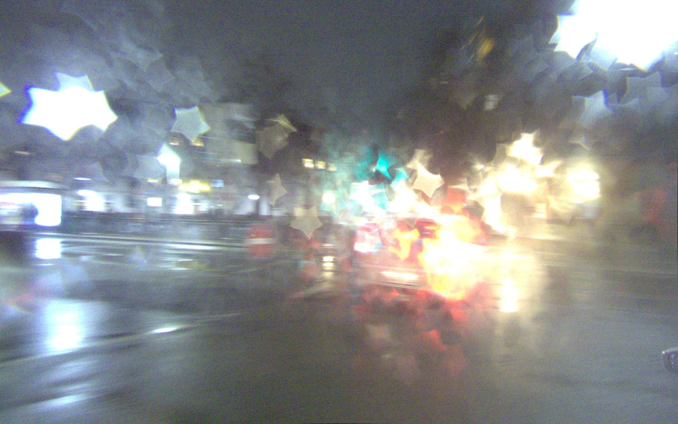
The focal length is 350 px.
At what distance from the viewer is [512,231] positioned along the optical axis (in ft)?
84.7

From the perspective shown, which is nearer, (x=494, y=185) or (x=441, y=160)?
(x=494, y=185)

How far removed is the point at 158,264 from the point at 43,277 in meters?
2.62

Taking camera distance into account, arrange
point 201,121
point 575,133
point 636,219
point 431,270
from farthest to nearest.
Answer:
point 575,133, point 636,219, point 201,121, point 431,270

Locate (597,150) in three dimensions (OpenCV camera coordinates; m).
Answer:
(16.29, -3.90, 22.14)

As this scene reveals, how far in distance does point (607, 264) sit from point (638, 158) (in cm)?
1534

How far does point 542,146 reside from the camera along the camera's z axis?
915 inches

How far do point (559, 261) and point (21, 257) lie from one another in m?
14.0

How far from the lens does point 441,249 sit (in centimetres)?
466

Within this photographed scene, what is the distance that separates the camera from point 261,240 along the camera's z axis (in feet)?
20.0

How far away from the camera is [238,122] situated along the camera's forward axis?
6559mm

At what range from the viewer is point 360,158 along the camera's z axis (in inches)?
532

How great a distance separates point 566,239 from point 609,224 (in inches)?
106

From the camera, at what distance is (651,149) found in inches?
775

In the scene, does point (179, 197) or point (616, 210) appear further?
point (179, 197)

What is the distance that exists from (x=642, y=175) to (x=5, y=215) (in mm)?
37984

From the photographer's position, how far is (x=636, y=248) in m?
16.4

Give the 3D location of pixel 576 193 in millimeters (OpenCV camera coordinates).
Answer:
(15454, -1330, 22870)

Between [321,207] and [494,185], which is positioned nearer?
[494,185]

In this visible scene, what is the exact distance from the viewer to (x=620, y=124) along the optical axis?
21.6 meters

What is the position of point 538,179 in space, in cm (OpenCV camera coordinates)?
(1337, -228, 2360)

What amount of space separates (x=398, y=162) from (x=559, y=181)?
1280 centimetres

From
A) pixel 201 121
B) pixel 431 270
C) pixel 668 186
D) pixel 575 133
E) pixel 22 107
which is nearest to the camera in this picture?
pixel 431 270
